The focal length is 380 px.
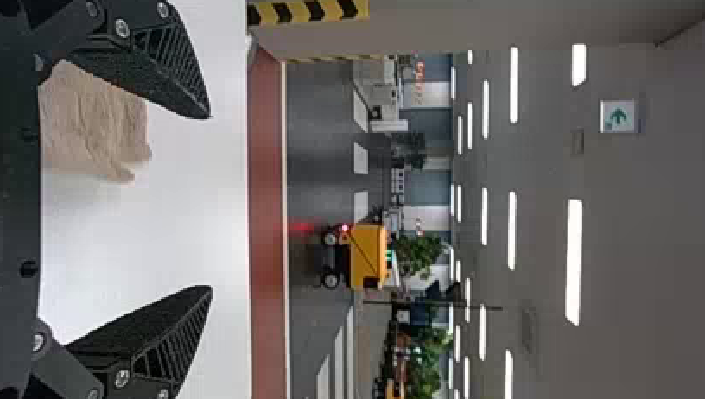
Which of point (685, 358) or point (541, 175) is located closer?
point (685, 358)

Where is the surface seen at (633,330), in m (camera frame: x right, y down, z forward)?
(2.101, 0.984, 2.766)

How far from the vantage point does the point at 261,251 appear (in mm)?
2939

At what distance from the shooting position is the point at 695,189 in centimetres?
217.3

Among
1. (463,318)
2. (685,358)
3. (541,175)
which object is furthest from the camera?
(463,318)

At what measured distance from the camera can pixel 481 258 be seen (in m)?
8.930

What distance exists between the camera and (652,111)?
8.400 feet

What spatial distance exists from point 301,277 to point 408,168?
34.285ft

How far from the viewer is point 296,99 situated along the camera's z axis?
3.730 m

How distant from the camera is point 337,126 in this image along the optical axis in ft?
18.203

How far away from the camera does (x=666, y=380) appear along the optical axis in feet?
7.877

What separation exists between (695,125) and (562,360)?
2915 mm

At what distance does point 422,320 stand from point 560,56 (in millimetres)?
11020

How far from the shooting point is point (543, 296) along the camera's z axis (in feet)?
15.488

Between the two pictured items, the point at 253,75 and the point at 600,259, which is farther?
the point at 600,259

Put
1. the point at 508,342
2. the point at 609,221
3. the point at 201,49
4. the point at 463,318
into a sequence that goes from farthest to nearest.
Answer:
the point at 463,318 > the point at 508,342 > the point at 609,221 > the point at 201,49

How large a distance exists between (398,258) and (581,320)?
548.9 cm

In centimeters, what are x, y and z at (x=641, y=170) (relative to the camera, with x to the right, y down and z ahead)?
(209.2, -21.2, 267.6)

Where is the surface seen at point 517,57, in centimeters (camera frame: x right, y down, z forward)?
(265.9, -228.5, 600.5)

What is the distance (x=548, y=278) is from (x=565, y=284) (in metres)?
0.531

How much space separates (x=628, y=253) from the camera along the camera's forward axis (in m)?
2.845

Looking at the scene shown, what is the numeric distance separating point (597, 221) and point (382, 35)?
8.307 feet

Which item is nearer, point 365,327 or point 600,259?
point 600,259
